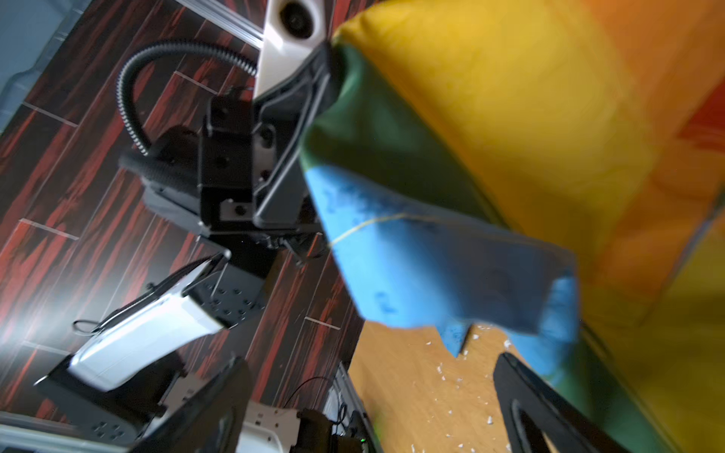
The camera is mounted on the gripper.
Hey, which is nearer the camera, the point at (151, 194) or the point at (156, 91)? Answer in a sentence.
Between the point at (151, 194) and the point at (156, 91), the one more in the foreground is the point at (151, 194).
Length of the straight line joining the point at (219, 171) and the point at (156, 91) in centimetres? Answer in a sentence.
The direct distance between the point at (219, 171) and the point at (156, 91) works out to 78.8 centimeters.
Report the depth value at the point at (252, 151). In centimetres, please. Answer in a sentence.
The point at (252, 151) has a depth from the camera of 13.6 centimeters.
